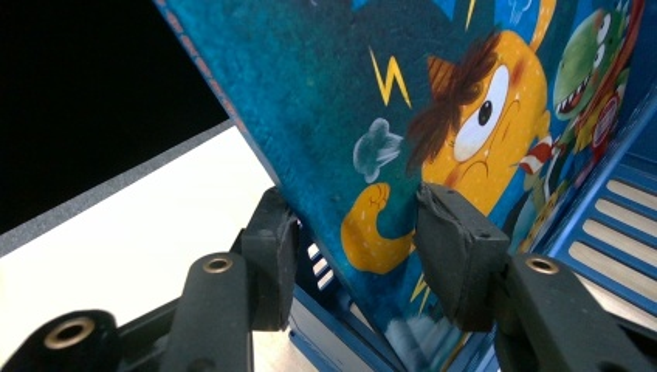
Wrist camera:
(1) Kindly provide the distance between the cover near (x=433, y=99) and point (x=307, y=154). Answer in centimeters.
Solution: around 4.3cm
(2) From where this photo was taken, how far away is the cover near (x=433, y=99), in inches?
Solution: around 3.7in
